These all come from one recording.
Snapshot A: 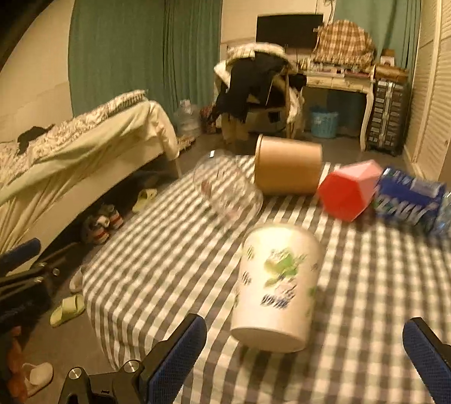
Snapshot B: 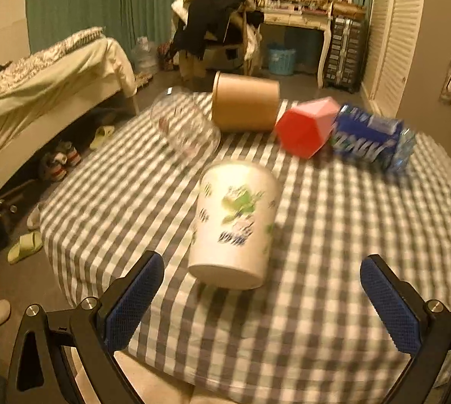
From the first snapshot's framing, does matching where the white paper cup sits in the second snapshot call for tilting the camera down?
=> Yes.
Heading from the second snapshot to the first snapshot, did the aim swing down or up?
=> Up.
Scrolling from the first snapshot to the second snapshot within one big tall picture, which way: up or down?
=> Down.
